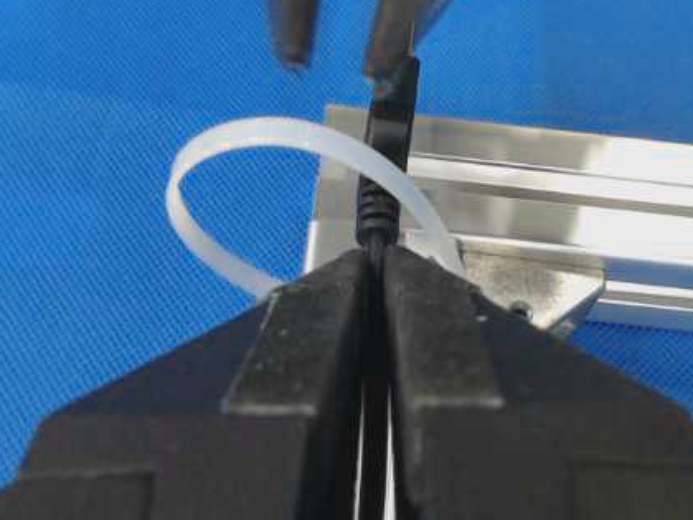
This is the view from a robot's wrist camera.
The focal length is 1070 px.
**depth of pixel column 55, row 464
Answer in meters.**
Estimated at 0.085 m.

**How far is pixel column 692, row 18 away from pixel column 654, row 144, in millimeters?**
Looks like 76 mm.

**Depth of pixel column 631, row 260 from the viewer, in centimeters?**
Around 19.8 cm.

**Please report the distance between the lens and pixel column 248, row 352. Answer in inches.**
Approximately 4.3 in.

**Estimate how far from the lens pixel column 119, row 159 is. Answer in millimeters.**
Maybe 237 mm.

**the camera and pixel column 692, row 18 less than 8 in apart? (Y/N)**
N

